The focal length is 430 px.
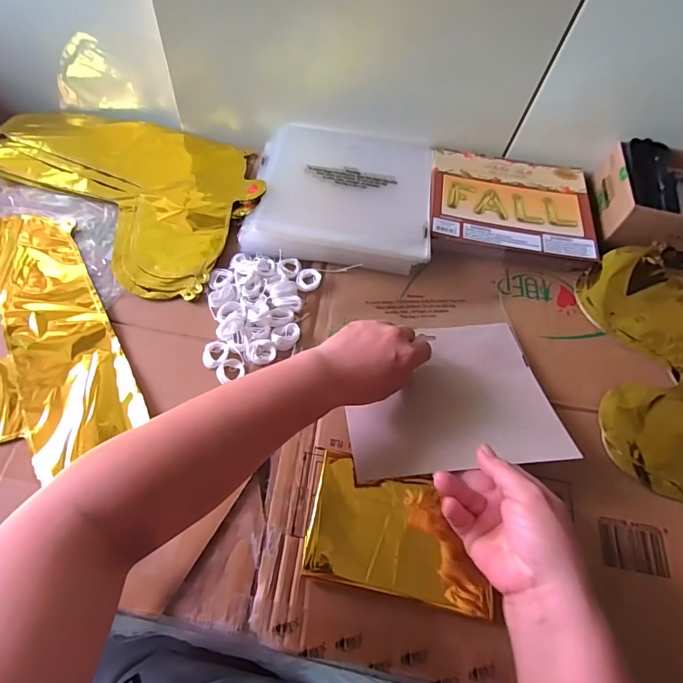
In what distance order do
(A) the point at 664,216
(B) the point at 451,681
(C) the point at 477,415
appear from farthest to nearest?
(A) the point at 664,216
(C) the point at 477,415
(B) the point at 451,681

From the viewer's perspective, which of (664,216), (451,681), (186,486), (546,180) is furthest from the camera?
(546,180)

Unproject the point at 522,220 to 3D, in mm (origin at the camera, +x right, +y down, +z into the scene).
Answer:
(218, -148, 559)

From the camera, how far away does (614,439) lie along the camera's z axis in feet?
1.478

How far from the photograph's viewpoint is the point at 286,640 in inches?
13.45

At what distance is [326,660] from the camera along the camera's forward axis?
1.118 feet

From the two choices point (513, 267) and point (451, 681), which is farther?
point (513, 267)

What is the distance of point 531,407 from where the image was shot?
433mm

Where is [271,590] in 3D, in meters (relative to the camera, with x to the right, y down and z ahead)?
(-0.060, 0.208, 0.355)

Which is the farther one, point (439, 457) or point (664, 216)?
point (664, 216)

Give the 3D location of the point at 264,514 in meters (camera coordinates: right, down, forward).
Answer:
(-0.070, 0.156, 0.382)

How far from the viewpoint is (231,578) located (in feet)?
1.167

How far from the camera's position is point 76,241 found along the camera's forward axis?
502 mm

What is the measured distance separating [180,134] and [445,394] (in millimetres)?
543

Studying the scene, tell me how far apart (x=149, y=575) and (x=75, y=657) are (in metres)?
0.149

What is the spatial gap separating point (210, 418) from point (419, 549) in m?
0.217

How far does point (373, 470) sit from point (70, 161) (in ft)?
1.880

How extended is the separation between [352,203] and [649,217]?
336 millimetres

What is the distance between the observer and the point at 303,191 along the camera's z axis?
0.547m

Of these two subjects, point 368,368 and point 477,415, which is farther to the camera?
point 477,415

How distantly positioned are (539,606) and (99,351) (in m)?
0.433

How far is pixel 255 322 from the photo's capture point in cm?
45.5

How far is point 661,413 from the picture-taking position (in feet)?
1.537
